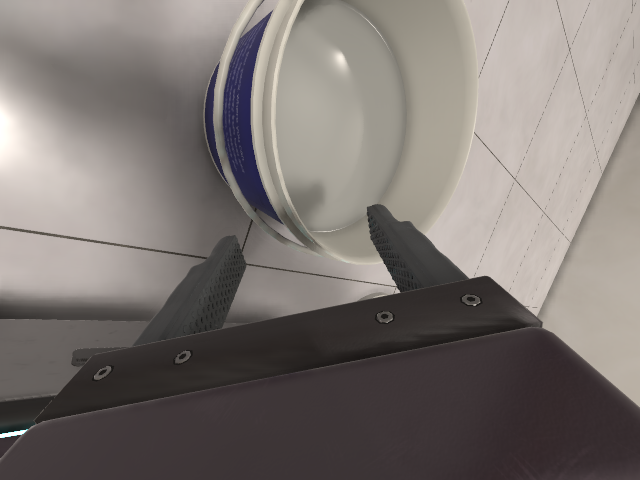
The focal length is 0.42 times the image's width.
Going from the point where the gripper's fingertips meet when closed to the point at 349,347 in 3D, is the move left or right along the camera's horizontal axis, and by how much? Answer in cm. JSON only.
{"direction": "right", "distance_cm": 1.7}

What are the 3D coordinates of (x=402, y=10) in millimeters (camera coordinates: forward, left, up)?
(269, -79, 219)

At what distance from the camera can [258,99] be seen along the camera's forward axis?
0.183 meters

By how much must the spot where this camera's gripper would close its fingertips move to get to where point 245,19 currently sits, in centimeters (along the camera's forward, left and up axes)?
(1.5, 4.3, 15.5)

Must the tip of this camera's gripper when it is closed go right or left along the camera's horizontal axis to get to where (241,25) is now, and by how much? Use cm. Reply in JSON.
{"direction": "left", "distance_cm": 4.6}

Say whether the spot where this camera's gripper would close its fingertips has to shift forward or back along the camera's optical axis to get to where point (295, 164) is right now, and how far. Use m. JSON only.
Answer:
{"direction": "forward", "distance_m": 0.105}

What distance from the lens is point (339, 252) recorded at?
0.861ft

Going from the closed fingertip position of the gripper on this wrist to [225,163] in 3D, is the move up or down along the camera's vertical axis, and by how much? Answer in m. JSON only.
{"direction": "up", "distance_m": 0.062}

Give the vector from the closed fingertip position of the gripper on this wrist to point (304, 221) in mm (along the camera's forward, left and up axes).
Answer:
(133, 7, 19)

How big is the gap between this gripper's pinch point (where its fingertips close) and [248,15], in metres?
0.164

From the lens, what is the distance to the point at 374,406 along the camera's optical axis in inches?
1.86

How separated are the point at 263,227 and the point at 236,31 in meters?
0.153

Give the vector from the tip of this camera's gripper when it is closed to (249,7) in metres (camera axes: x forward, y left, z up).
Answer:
(0.013, 0.040, 0.162)

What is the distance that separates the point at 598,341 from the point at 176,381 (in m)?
2.019

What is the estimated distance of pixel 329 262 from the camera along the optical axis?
50.6cm

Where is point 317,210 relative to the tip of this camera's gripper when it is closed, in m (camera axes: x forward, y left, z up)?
(0.139, -0.007, 0.032)

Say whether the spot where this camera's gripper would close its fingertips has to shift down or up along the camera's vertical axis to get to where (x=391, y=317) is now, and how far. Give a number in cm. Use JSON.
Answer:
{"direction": "down", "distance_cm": 2.0}

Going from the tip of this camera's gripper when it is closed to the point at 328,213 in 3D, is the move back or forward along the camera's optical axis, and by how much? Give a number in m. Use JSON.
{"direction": "forward", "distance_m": 0.150}

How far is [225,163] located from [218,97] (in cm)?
4.9

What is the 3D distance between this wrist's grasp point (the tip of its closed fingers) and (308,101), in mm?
164
